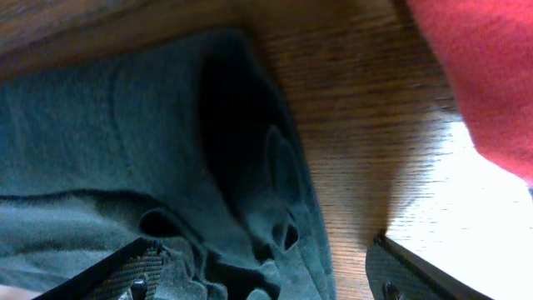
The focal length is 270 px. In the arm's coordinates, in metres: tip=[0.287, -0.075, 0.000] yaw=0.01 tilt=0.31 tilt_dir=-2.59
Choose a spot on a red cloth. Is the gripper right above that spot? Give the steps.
Red cloth: at (478, 30)
Where the gripper would land: (267, 235)
Offset right in the picture ~ 0.038 m
Offset up in the picture ~ 0.073 m
Picture right, in the arm's axes = (cos(yaw), sin(yaw)) = (cos(0.01), sin(0.01)) = (1.000, 0.010)
Picture up, in the arm's axes = (-sin(yaw), cos(yaw)) = (-0.010, 1.000)
Move = offset right * picture right + offset up * picture up = 0.038 * (1.000, 0.010) + 0.073 * (-0.010, 1.000) = (0.037, 0.073) m
Goal = tip + move = (0.287, -0.075) + (0.037, 0.073) = (0.324, -0.002) m
Distance to move = sqrt(0.037**2 + 0.073**2) = 0.082 m
Lined up (within 0.02 m)? 0.082 >= 0.02, so no
